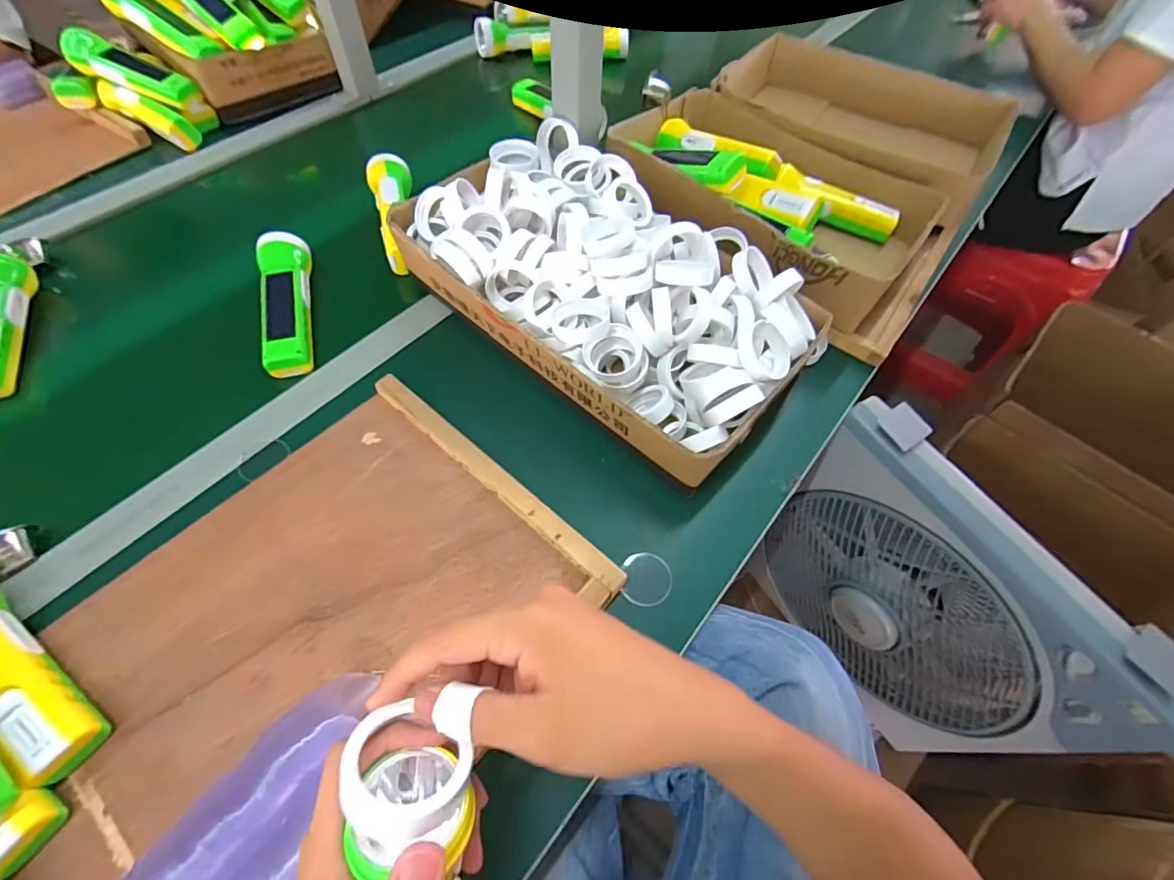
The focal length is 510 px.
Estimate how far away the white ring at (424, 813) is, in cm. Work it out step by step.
Edge pixels: (411, 698), (411, 839)
Physical size ≈ 6.0 cm
Size in pixels = 839 - 698 = 141 px
Distance = focal length × physical size / size in pixels = 510 × 6.0 / 141 = 21.7 cm
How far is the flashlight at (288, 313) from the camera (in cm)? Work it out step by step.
Edge pixels: (281, 231), (289, 378)
Physical size ≈ 15.7 cm
Size in pixels = √((289 - 281)² + (378 - 231)²) = 147 px
Distance = focal length × physical size / size in pixels = 510 × 15.7 / 147 = 54.5 cm
